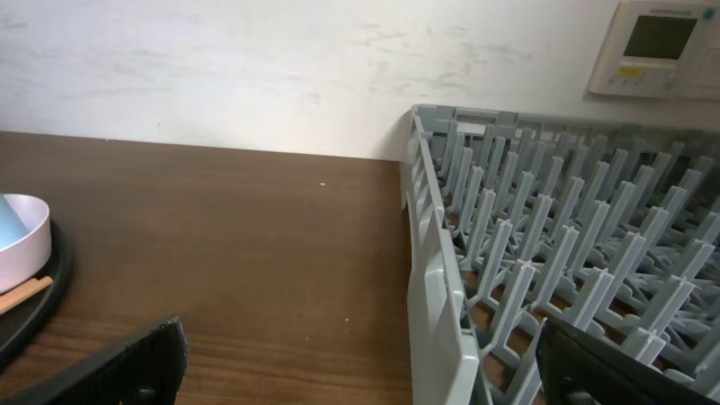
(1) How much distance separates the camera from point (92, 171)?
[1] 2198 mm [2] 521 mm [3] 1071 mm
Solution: [2]
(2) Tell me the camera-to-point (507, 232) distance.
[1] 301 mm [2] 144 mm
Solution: [1]
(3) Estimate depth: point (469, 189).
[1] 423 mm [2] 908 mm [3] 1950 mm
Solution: [1]
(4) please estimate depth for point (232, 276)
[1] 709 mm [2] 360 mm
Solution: [2]
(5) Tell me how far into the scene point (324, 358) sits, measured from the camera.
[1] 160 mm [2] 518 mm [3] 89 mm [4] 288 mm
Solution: [4]
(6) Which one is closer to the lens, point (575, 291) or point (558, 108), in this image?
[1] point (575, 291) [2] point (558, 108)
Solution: [1]
